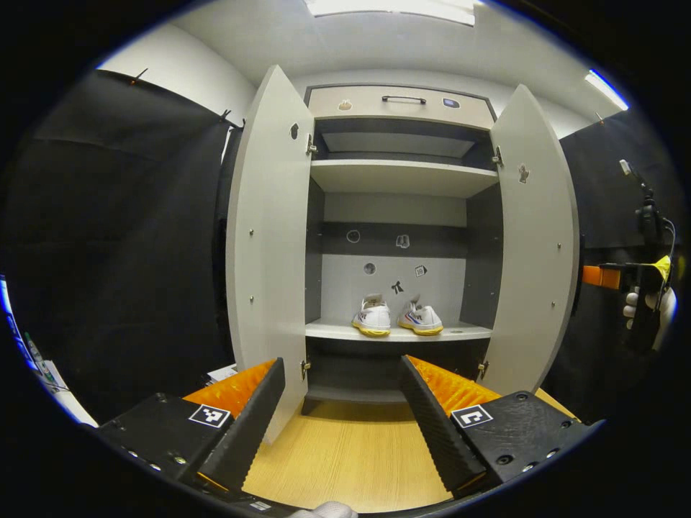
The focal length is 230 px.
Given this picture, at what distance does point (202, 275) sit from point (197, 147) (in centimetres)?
64.2

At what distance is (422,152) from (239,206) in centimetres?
63.8

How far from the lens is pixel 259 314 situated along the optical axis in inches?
11.18

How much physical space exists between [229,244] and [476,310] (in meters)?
0.613

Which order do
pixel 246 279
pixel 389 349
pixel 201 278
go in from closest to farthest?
1. pixel 246 279
2. pixel 389 349
3. pixel 201 278

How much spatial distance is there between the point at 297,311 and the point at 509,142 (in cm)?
60.2

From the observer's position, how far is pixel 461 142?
1.705ft

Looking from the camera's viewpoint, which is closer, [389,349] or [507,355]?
[507,355]

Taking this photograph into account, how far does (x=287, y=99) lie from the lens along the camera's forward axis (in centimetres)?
29.3

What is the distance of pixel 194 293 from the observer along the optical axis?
78.6cm

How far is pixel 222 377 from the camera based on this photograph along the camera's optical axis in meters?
0.497

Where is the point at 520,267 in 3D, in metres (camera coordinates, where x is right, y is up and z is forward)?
(0.332, -0.017, 0.344)

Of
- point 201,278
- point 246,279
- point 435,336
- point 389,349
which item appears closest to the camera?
point 246,279

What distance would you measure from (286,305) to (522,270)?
0.439 meters

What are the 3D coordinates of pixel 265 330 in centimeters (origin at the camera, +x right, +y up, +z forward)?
(-11.4, -11.5, 29.9)

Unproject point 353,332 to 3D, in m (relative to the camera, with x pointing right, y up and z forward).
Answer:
(0.017, -0.187, 0.494)

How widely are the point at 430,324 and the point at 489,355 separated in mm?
173

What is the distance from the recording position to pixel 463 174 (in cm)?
45.0

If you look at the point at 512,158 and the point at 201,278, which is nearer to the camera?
the point at 512,158

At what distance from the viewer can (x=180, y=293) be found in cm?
72.2

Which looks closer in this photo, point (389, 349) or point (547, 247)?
point (547, 247)

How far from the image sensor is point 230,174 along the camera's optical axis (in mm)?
927

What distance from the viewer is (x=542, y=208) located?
0.899ft
